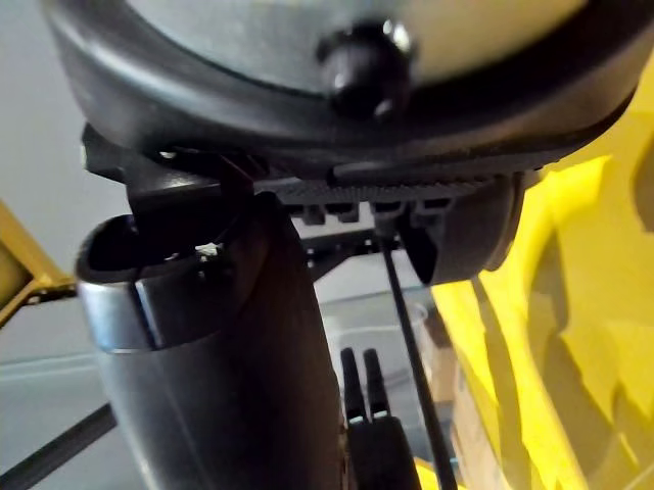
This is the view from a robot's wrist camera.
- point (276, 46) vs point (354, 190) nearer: Point (276, 46).
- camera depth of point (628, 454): 13 centimetres.
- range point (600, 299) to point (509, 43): 14 centimetres.
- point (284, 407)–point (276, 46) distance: 7 centimetres.
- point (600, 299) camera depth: 14 centimetres.
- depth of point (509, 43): 5 centimetres.
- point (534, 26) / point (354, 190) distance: 4 centimetres.
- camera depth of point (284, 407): 7 centimetres.
